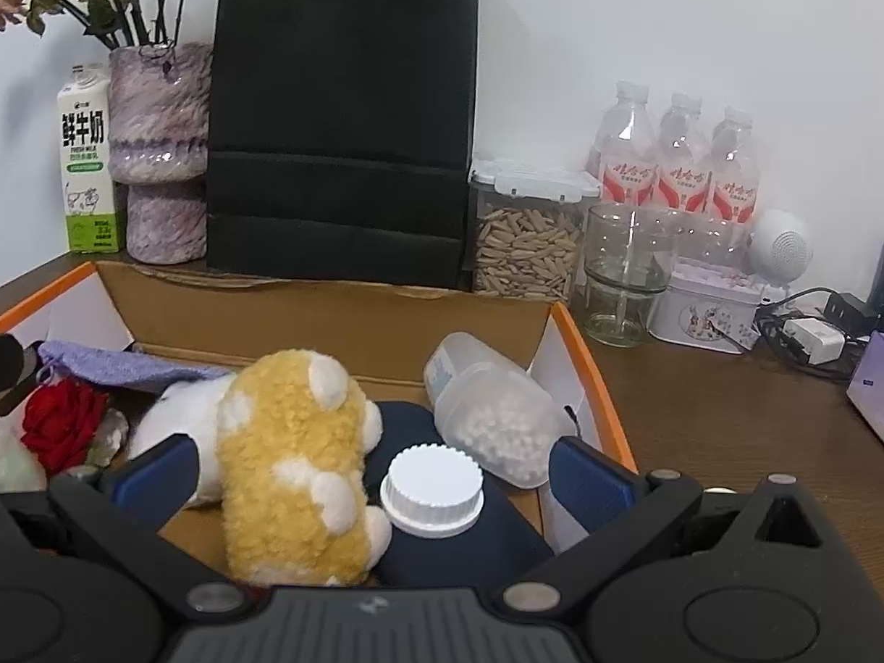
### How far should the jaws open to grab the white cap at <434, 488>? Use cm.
4.0 cm

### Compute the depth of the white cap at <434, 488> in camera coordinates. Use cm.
19.7 cm

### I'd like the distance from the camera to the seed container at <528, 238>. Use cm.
46.3 cm

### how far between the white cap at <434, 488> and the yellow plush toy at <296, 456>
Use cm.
5.4 cm

